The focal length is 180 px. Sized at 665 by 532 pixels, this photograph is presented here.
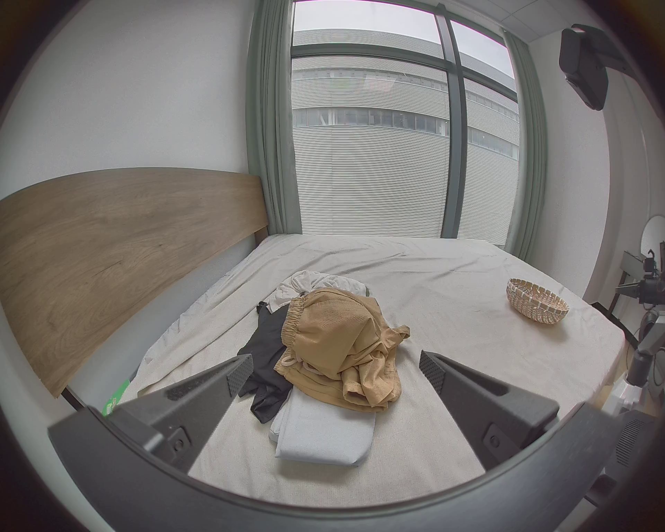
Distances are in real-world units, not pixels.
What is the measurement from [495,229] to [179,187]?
230.1cm

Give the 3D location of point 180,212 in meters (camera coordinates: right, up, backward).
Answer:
(-0.549, 0.195, -0.508)

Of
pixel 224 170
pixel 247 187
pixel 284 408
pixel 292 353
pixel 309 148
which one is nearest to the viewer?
pixel 284 408

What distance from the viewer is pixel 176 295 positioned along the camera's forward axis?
50.9 cm

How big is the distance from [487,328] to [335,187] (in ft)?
4.366

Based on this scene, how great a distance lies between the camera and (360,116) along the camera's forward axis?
1.143 meters

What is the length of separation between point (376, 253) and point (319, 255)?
32.7 cm

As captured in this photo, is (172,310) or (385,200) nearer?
(172,310)

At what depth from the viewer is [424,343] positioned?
0.417 meters

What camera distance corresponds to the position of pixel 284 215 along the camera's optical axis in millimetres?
1354

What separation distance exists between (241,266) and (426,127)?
5.638 feet

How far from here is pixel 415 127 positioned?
45.44 inches

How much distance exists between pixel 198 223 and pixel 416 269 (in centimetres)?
97.7

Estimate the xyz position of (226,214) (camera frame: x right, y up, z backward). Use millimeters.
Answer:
(-541, 263, -808)

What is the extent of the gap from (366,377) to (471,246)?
1438 millimetres

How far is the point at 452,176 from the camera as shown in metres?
1.276

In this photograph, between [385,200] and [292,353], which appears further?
[385,200]

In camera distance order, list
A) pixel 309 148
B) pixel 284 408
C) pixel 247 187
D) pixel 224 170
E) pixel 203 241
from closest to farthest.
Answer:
1. pixel 284 408
2. pixel 203 241
3. pixel 224 170
4. pixel 247 187
5. pixel 309 148

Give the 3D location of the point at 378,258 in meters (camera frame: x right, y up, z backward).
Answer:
(0.238, 0.039, -0.920)

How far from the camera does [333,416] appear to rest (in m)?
0.243

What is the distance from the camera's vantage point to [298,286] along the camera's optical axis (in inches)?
22.81

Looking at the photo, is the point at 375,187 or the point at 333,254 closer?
the point at 333,254

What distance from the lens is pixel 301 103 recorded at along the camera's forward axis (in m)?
1.116
